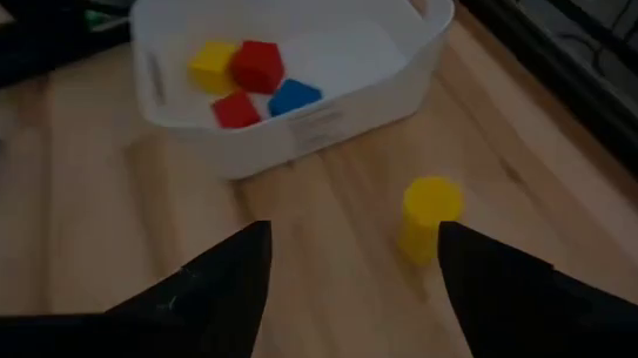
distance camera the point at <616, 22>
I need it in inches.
54.7in
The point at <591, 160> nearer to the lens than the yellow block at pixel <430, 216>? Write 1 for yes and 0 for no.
0
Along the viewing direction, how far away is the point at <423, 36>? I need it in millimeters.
261mm
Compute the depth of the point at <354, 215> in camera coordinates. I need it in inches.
10.1in
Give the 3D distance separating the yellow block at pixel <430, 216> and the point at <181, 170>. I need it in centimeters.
19.3cm
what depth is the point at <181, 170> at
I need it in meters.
0.293m
